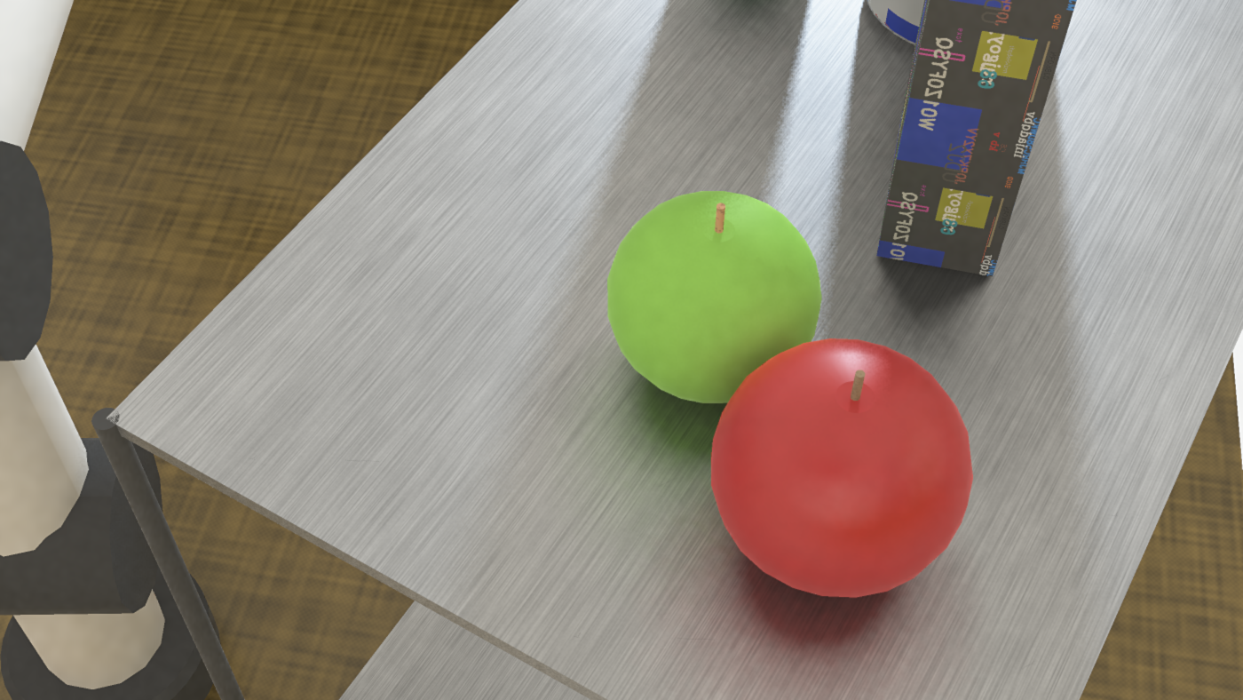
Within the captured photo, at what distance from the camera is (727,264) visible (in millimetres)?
436

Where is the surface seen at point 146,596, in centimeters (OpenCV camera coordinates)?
(-20.6, 10.7, 65.9)

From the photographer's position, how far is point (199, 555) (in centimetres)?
79.0

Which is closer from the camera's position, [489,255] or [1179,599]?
[489,255]

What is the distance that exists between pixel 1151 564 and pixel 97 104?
2.330 feet

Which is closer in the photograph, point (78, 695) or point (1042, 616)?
point (1042, 616)

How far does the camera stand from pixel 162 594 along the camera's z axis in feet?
2.418

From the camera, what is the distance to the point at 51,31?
63.6 centimetres

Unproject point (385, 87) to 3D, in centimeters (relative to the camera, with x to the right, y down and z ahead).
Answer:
(-15.7, -17.5, 101.0)

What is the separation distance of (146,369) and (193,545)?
0.408 feet

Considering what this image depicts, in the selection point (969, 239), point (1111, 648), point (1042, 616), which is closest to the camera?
point (1042, 616)

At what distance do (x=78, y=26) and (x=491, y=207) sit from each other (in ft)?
2.088

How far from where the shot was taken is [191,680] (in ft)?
2.350

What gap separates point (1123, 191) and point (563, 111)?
0.666 feet

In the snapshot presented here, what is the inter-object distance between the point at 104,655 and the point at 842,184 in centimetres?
39.7

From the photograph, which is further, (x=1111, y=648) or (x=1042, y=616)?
(x=1111, y=648)

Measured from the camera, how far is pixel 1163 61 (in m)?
0.579

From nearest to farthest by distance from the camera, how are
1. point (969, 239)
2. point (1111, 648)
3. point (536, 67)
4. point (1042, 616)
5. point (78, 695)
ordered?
point (1042, 616) → point (969, 239) → point (536, 67) → point (78, 695) → point (1111, 648)

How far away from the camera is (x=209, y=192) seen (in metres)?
0.951

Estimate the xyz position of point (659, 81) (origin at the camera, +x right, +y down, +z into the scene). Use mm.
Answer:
(14, -101, 571)

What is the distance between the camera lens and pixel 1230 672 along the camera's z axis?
753mm

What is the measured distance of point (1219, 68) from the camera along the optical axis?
577mm

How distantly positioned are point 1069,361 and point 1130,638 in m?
0.328
